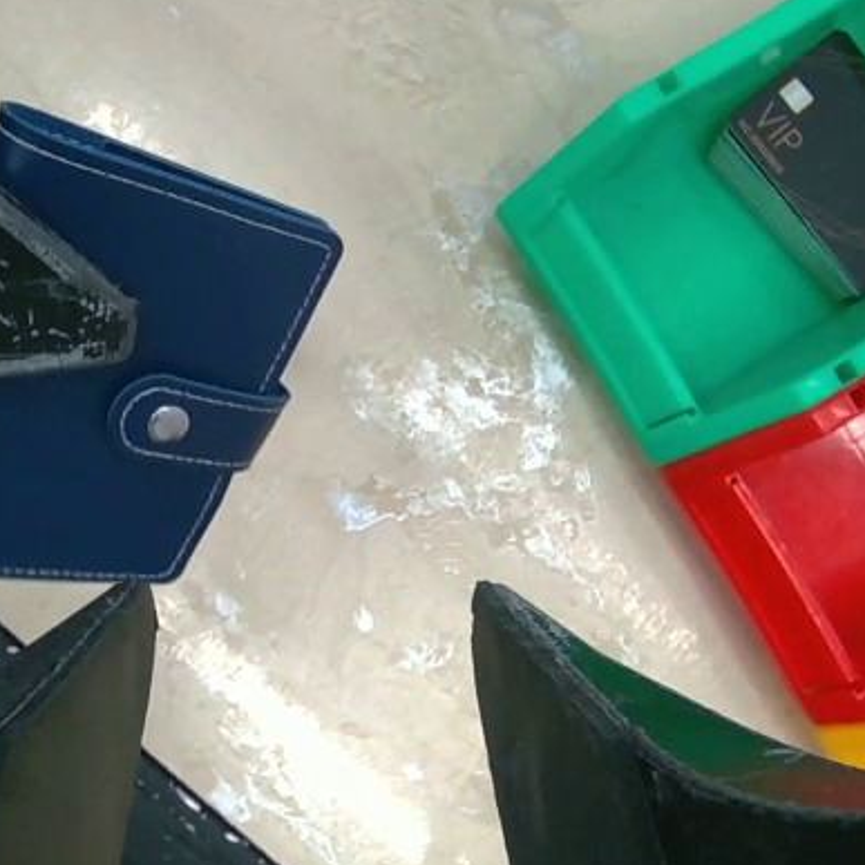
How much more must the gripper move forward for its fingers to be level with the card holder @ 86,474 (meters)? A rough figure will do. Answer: 0.05 m
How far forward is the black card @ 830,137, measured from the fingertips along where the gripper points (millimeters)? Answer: 236 mm
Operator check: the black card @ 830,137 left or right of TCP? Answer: Right
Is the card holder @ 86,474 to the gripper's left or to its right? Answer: Left
